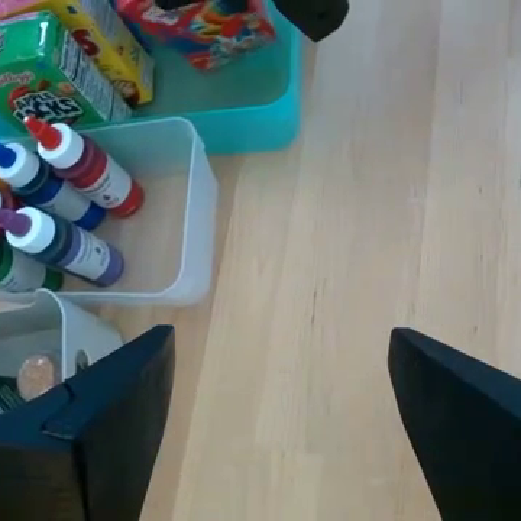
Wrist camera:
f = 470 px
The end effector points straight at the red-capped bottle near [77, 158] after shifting 11.9 centimeters left and 1.6 centimeters up.
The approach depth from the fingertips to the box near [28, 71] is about 24.1 centimeters.
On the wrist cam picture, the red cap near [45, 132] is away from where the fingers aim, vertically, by 3.3 centimeters up.
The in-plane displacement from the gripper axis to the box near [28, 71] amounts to 15.2 centimeters left and 7.1 centimeters up.
